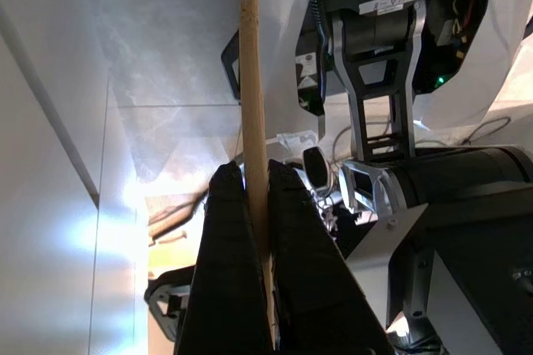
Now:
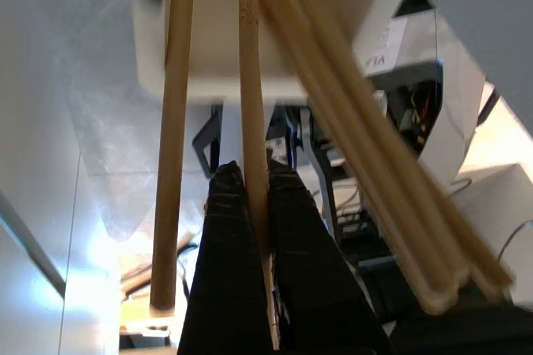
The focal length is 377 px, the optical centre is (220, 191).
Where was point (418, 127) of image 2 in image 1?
[458, 39]
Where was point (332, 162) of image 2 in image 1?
[365, 80]
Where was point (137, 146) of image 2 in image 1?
[163, 76]
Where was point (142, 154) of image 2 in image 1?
[169, 85]
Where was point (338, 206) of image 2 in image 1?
[368, 127]
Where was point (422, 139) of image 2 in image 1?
[461, 54]
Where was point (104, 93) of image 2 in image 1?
[131, 15]
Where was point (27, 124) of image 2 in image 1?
[59, 27]
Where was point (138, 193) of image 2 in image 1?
[165, 129]
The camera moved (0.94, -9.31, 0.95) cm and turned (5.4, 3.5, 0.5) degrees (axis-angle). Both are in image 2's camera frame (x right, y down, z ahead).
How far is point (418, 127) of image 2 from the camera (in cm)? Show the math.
In image 1: (458, 39)
Lens distortion: small
Without the rotation = (458, 39) rotated by (-5.4, -3.5, -0.5) degrees = (419, 82)
Disparity in y = 82 - 127 = -45 px
Pixels from centre = 82 - 191 = -109 px
Depth = (focal length * move down - pixels from centre * move ahead) / disparity = (377 * (-9.31) - (-109) * 0.95) / (-45) = (-3509.87 - (-103.55)) / (-45) = -3406.32 / (-45) = 75.7 cm
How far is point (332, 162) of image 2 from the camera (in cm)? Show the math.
In image 1: (365, 80)
Lens distortion: small
Without the rotation = (365, 80) rotated by (-5.4, -3.5, -0.5) degrees = (335, 118)
Disparity in y = 118 - 162 = -44 px
Pixels from centre = 118 - 191 = -73 px
Depth = (focal length * move down - pixels from centre * move ahead) / disparity = (377 * (-9.31) - (-73) * 0.95) / (-44) = (-3509.87 - (-69.35)) / (-44) = -3440.52 / (-44) = 78.2 cm
